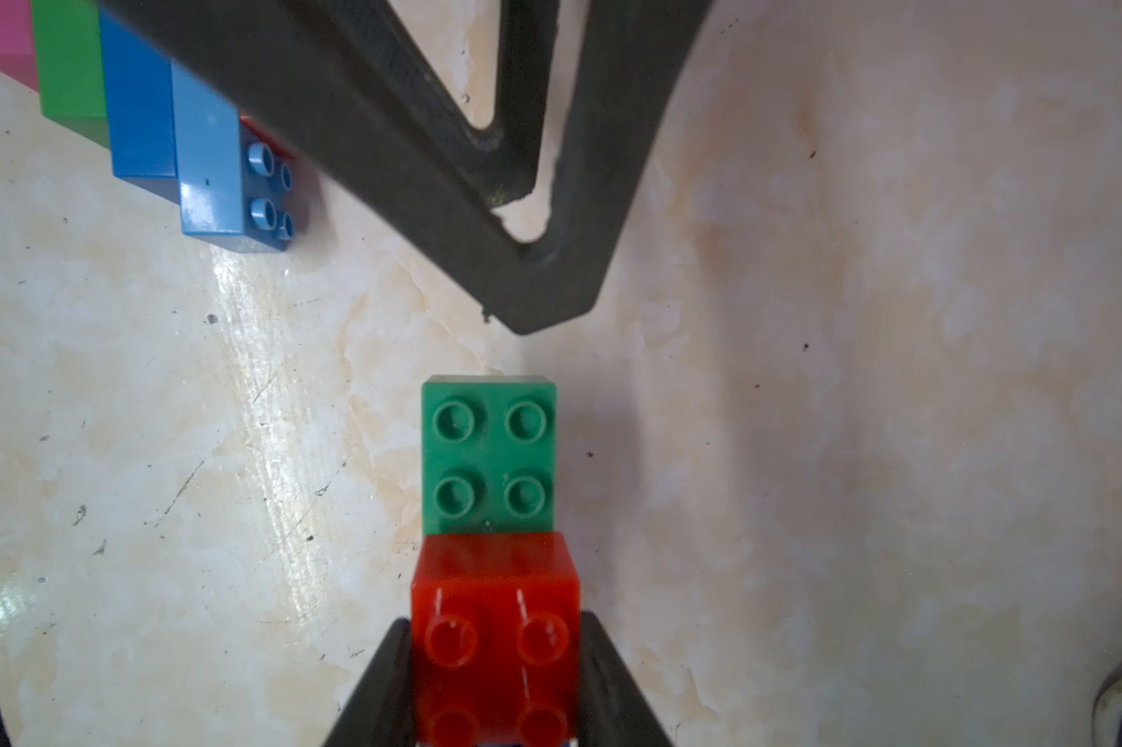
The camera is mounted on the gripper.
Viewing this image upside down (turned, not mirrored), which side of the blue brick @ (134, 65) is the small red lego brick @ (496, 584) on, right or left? left
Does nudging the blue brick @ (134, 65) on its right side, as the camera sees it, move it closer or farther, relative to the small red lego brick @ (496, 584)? farther
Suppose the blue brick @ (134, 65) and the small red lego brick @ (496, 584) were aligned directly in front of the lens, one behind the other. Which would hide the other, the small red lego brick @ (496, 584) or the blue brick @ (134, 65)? the small red lego brick
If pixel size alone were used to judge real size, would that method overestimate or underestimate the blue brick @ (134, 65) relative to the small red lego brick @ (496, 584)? underestimate
